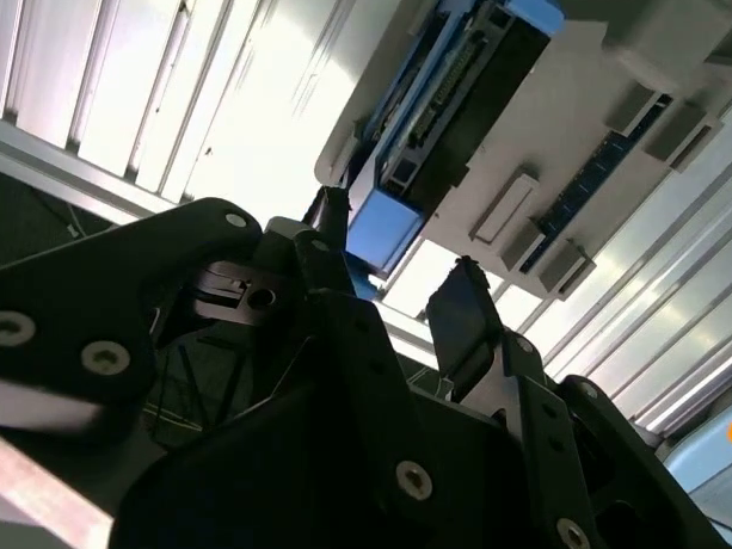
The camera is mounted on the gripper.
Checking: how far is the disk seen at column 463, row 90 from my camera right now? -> Around 0.148 metres.
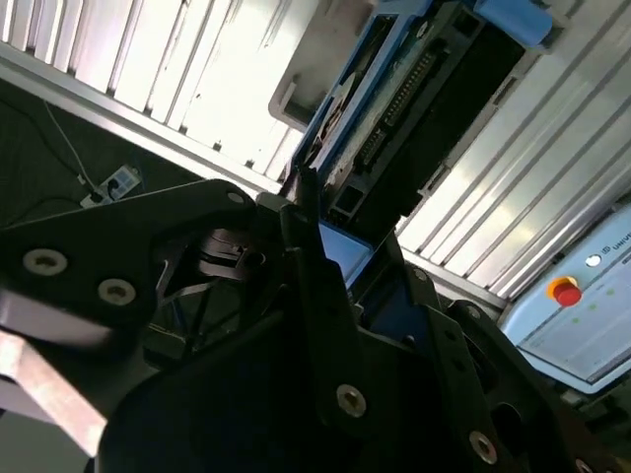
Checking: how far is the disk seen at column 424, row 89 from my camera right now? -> Around 0.108 metres.
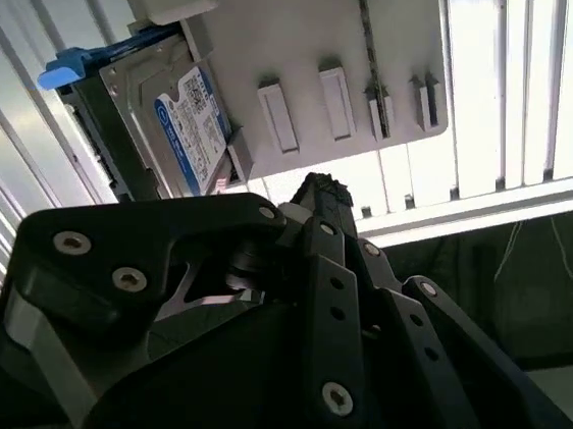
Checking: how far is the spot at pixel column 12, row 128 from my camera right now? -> Around 0.337 metres.
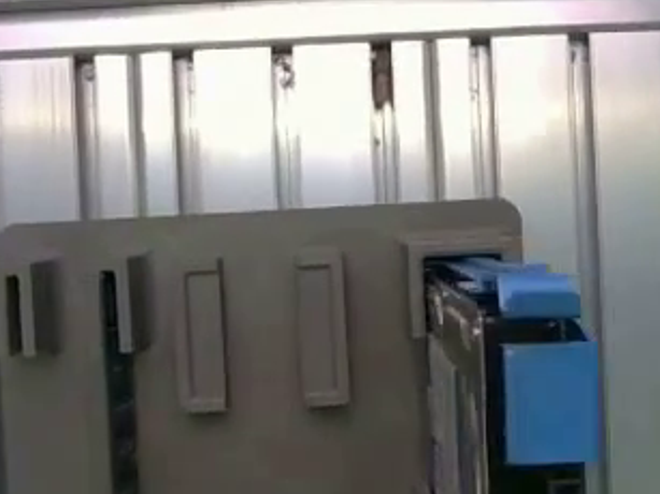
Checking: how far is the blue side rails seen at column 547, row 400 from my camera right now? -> Around 0.179 metres.
